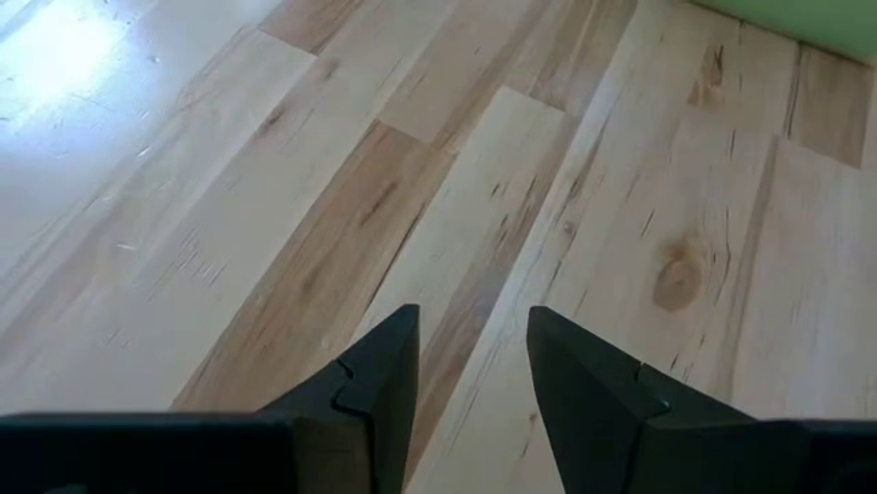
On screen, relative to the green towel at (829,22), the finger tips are lower.
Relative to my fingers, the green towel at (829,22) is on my right.
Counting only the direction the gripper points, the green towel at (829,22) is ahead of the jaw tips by 0.163 m.
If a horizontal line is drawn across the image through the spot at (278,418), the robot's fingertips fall above it.
